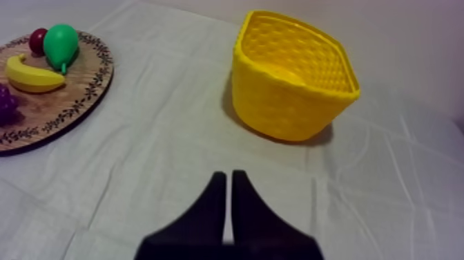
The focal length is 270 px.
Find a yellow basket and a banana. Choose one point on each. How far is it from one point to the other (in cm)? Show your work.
Yellow basket: pixel (290, 90), depth ≈ 30.5 cm
Banana: pixel (32, 75), depth ≈ 29.7 cm
Gap across the image ≈ 36.1 cm
Depth gap = 30.5 − 29.7 = 0.8 cm
Distance = √(gap across the image² + depth gap²) = √(36.1² + 0.8²) = 36.1 cm
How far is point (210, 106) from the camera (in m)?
0.392
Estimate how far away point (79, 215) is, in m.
0.231
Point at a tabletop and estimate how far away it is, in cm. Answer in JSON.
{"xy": [173, 138], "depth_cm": 33.5}
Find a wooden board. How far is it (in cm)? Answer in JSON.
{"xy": [83, 104], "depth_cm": 31.8}
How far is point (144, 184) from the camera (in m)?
0.280
